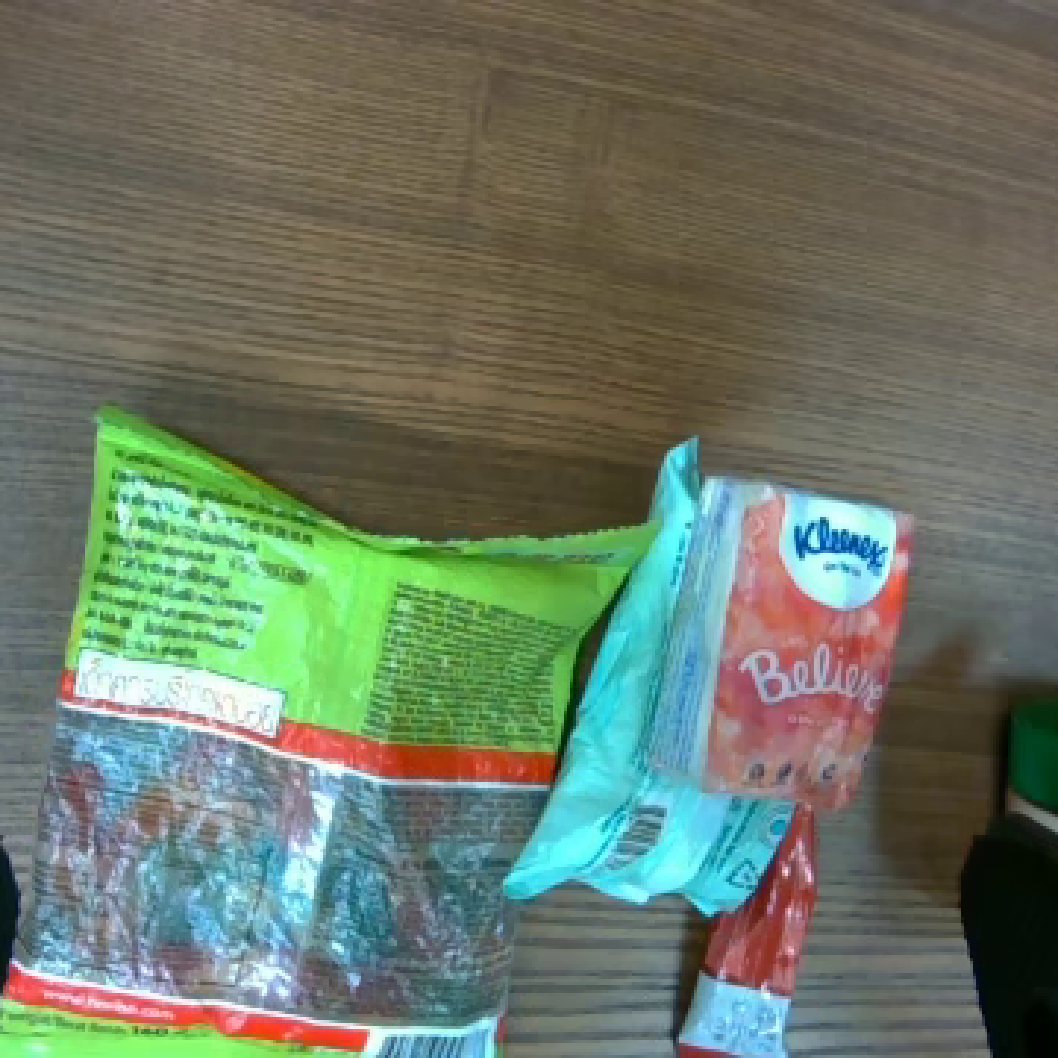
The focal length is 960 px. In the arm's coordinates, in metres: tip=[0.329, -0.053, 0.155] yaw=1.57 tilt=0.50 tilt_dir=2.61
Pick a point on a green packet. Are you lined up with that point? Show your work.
Green packet: pixel (318, 665)
Spot straight below the gripper: (335, 650)
Error right in the picture ≈ -0.004 m
Error up in the picture ≈ -0.004 m
Picture right, in the arm's axes = (cos(yaw), sin(yaw)) = (cos(1.57), sin(1.57)) = (0.001, 1.000)
Picture up, in the arm's axes = (-sin(yaw), cos(yaw)) = (-1.000, 0.001)
Move = error right × picture right + error up × picture up = -0.004 × (0.001, 1.000) + (-0.004) × (-1.000, 0.001) = (0.004, -0.004) m
Target = tip + move = (0.329, -0.053) + (0.004, -0.004) = (0.333, -0.057) m
Length of the move = √(0.004² + (-0.004)²) = 0.006 m
Lined up (within 0.02 m)? 0.006 < 0.02, so yes
